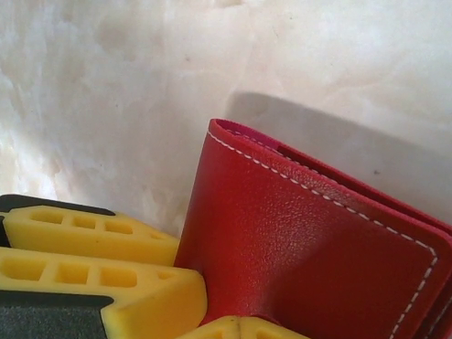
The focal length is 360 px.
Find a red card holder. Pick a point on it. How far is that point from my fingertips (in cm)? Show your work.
Where the fingertips would meet: at (242, 335), depth ≈ 9.3 cm
Red card holder: at (297, 246), depth ≈ 8.7 cm
Forward = object depth − fingertip depth = 8.7 − 9.3 = -0.6 cm
Right of the fingertips ≈ 1.3 cm
Down from the fingertips ≈ -2.4 cm
Distance = √(forward² + right² + down²) = √((-0.6)² + 1.3² + (-2.4)²) = 2.8 cm
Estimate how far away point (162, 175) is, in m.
0.142
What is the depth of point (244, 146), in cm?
9.4
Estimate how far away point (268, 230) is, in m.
0.092
